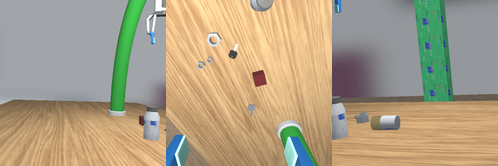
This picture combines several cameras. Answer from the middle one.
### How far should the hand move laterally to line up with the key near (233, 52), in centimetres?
left by 1.4

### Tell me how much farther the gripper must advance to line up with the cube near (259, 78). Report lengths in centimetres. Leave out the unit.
26.3

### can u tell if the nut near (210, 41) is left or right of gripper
left

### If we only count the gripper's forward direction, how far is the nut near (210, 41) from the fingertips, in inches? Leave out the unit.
11.0

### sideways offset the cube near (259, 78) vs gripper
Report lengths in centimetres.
right by 5.7

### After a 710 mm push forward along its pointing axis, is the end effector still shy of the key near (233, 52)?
no

